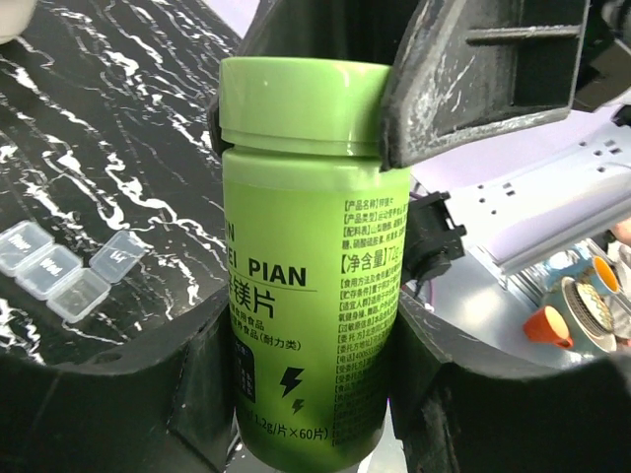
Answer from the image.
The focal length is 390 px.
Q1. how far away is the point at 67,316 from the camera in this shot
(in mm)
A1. roughly 291 mm

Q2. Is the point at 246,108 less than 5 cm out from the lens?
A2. no

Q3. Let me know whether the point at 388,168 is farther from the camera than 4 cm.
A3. yes

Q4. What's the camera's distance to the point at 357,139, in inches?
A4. roughly 3.1 in

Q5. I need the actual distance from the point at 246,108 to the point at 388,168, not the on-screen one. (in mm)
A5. roughly 32 mm

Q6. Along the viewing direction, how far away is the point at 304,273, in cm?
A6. roughly 8.8 cm

